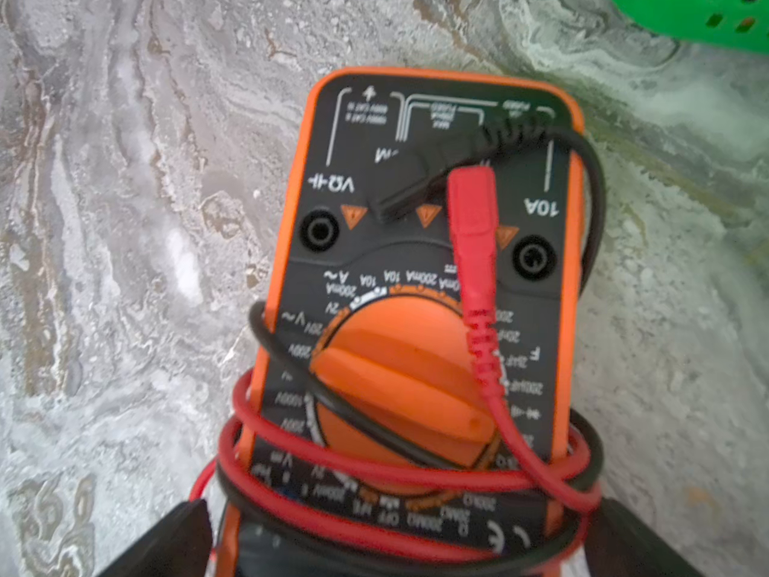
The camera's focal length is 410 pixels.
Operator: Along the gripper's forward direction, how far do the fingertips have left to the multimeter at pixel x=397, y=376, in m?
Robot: 0.012
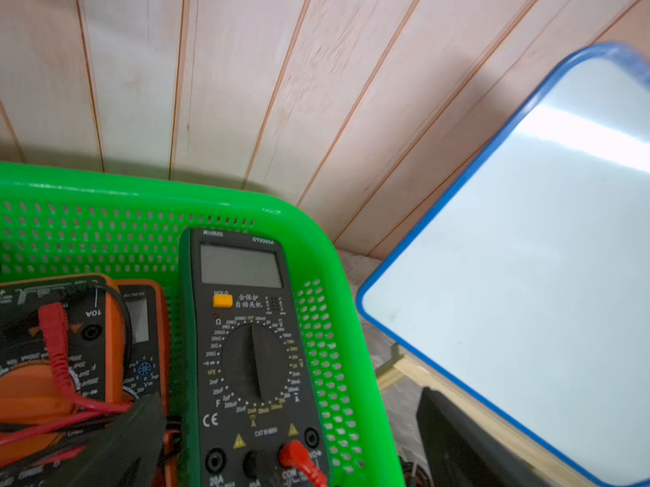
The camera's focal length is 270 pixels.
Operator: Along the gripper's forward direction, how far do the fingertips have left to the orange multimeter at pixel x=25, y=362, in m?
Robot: 0.036
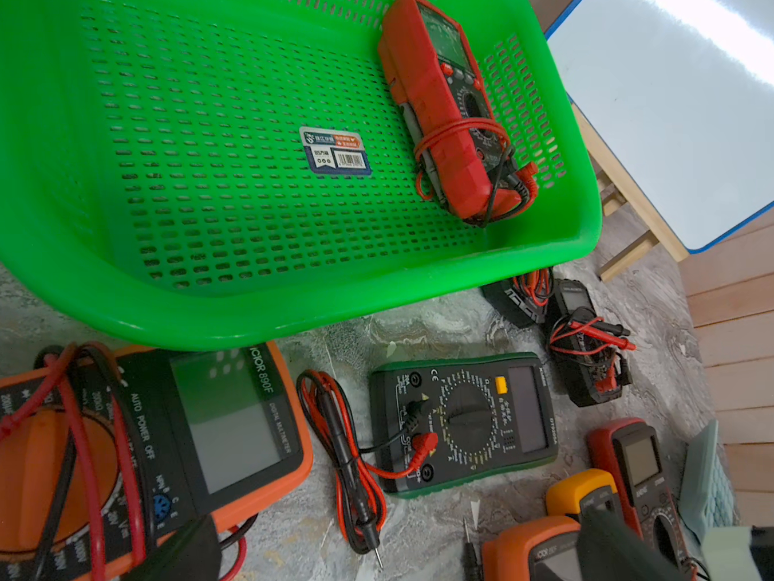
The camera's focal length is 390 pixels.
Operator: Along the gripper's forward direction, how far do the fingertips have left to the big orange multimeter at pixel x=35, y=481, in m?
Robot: 0.026
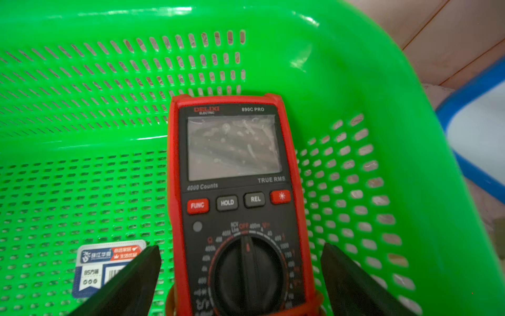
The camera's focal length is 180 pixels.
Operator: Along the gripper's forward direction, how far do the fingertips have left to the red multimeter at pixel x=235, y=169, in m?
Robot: 0.025
